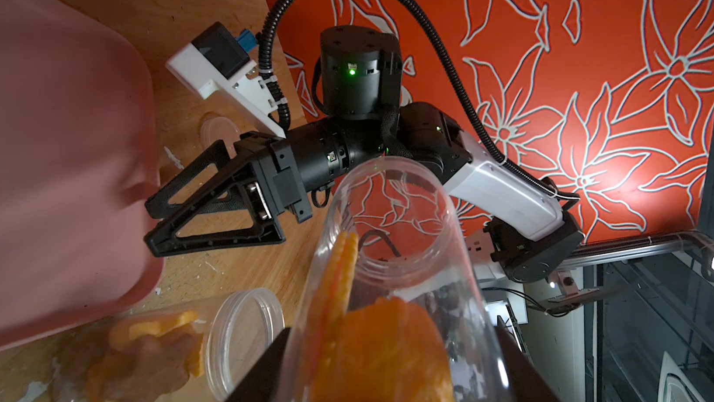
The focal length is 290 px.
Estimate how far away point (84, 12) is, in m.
0.248
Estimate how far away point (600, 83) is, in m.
0.682
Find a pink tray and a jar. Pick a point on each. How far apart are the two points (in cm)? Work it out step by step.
Pink tray: pixel (61, 178), depth ≈ 20.9 cm
Jar: pixel (163, 361), depth ≈ 19.9 cm
Offset in the image plane ≈ 14.1 cm
Depth offset = 20.9 − 19.9 = 1.0 cm
Distance = √(offset in the image plane² + depth offset²) = √(14.1² + 1.0²) = 14.1 cm
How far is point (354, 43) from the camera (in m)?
0.264
